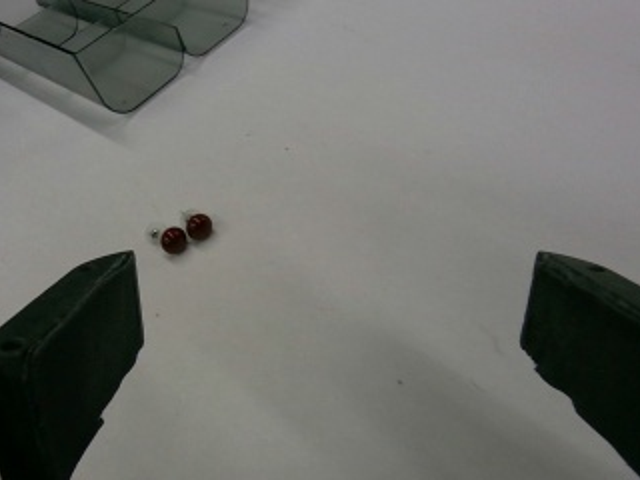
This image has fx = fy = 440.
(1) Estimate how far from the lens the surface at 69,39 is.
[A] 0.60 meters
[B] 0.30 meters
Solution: B
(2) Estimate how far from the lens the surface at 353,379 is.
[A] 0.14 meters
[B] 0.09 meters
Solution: A
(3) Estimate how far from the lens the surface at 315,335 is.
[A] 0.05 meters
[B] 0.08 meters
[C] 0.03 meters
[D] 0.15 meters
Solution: D
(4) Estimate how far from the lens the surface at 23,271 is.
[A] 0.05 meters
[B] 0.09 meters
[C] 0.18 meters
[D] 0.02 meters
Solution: C
